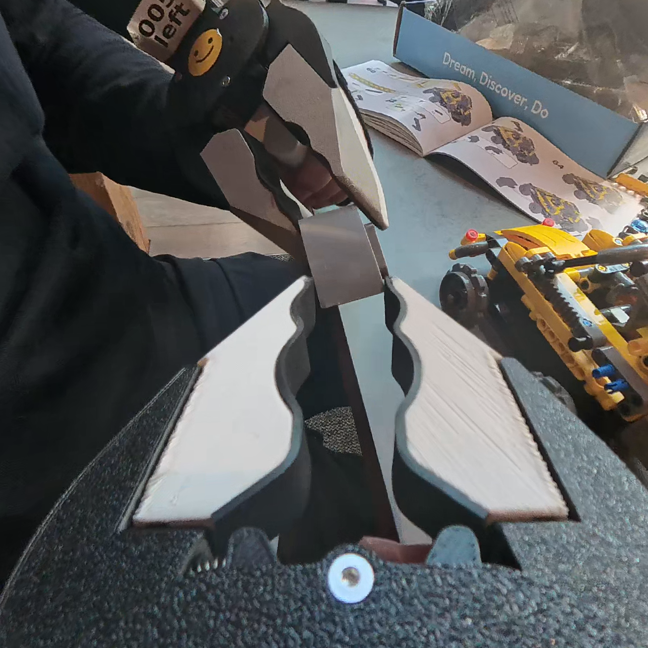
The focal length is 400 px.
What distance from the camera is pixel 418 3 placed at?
483 mm

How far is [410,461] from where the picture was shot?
7.1 cm

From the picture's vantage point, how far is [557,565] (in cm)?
5.4

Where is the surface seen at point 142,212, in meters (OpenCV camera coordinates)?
(-0.578, -0.362, 1.346)

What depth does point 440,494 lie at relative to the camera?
0.07 metres

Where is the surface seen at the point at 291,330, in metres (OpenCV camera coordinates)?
(-0.008, 0.002, 0.107)

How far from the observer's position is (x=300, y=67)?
0.18m

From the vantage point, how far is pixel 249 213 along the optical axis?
7.14 inches

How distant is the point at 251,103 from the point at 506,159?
0.26m

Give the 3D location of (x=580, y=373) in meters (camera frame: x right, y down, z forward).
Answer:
(0.129, 0.025, 0.189)

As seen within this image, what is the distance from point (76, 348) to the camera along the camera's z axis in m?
0.20

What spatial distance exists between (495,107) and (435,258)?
0.869 feet

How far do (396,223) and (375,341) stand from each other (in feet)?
0.39

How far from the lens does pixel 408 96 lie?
41.8cm

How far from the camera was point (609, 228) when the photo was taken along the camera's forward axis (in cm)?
32.3
